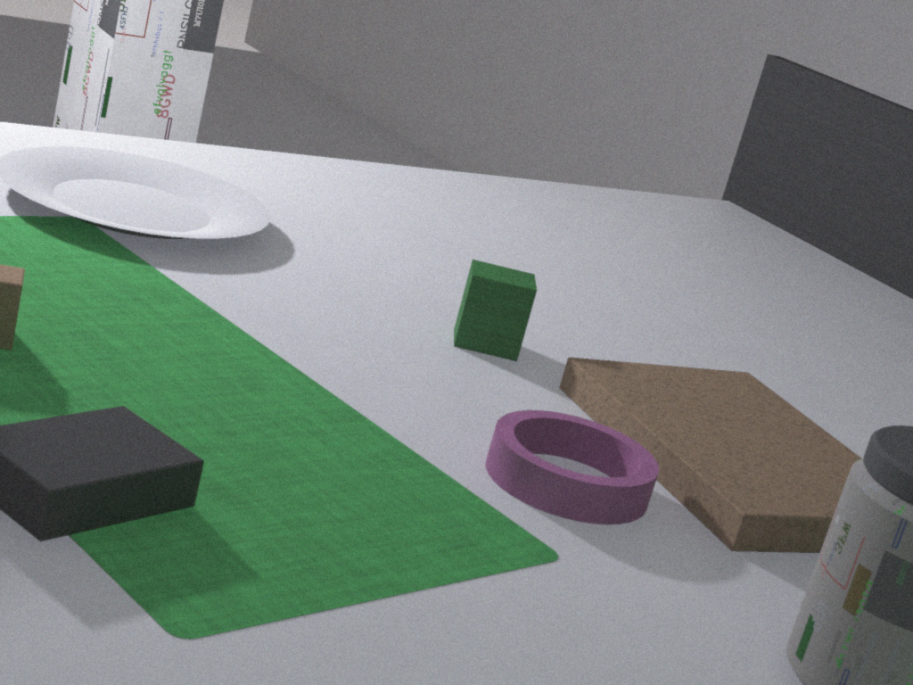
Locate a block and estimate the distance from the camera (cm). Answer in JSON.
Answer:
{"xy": [495, 310], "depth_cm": 108.1}

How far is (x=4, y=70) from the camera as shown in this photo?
4.52m

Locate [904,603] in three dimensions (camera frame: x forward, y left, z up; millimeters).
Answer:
(708, -202, -117)

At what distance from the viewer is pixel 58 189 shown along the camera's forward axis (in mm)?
1186

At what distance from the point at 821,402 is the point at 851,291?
385 millimetres

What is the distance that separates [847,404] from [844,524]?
1.554 feet

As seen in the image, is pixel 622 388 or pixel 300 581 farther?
pixel 622 388

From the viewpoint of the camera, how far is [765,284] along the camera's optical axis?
147.1cm

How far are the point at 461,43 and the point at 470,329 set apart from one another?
3.79 m

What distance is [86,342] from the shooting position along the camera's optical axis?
0.93 meters

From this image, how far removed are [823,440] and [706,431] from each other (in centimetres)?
9.2

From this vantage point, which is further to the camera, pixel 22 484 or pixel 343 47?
pixel 343 47

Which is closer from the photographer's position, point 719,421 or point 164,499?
point 164,499

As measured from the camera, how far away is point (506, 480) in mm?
881

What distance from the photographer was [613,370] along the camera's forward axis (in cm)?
105.1

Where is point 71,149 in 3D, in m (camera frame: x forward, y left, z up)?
(1.256, 0.307, 0.154)

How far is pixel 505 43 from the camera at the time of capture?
4.59 metres

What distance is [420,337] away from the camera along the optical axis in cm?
109.0
